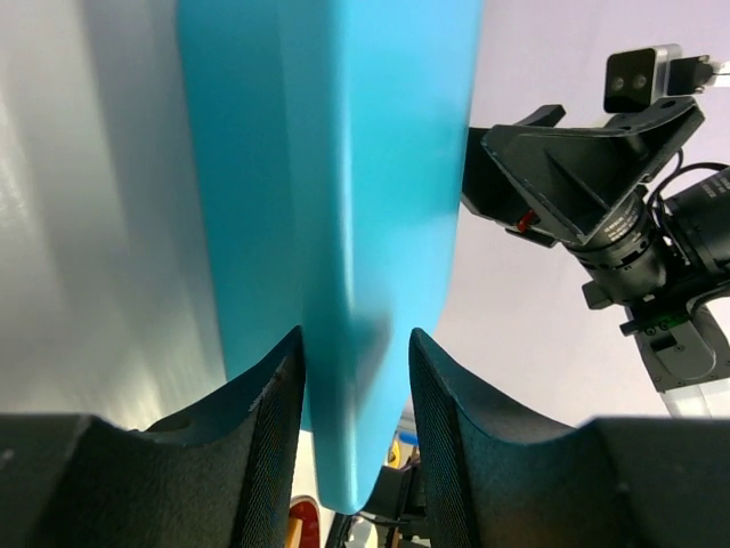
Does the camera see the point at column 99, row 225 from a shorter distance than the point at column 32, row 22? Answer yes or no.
No.
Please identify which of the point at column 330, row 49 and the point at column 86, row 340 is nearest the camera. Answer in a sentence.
The point at column 330, row 49 is closer.
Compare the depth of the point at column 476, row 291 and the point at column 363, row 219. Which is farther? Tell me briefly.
Looks like the point at column 476, row 291.
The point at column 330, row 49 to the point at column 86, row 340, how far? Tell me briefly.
Somewhere around 89 millimetres.
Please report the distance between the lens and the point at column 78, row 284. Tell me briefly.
Somewhere near 104 millimetres.
